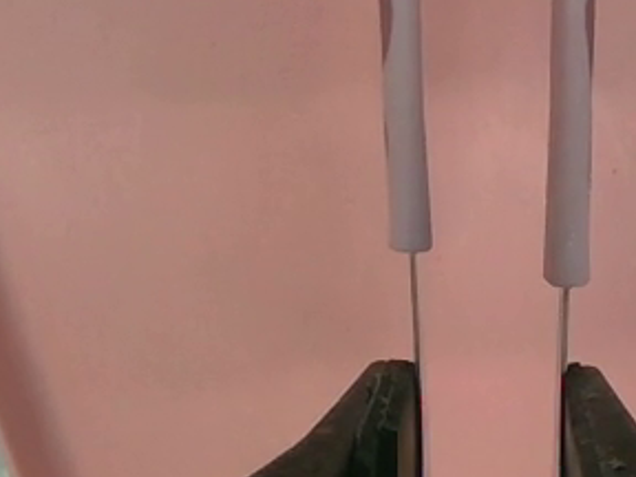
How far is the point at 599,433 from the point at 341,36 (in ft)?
0.385

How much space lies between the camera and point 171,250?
0.738ft

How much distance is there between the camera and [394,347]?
0.233 meters

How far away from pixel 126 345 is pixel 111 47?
71 millimetres

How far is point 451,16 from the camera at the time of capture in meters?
0.195

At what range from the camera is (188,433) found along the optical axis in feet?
0.816

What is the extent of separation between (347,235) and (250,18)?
52 millimetres

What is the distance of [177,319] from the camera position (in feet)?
0.765

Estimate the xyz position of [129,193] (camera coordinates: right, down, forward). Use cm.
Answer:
(-3.9, -1.0, 21.9)

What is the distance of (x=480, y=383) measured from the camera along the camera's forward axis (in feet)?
0.779

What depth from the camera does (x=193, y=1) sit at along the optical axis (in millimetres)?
198

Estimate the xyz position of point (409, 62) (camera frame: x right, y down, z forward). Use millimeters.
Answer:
(14, -26, 144)

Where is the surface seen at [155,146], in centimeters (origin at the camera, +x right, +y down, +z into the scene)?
(-3.3, -1.9, 21.3)

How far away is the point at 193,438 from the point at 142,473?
17 mm

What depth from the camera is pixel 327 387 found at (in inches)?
9.46

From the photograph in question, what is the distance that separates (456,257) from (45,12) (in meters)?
0.098

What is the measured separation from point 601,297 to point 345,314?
0.061m

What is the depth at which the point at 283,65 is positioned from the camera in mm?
203
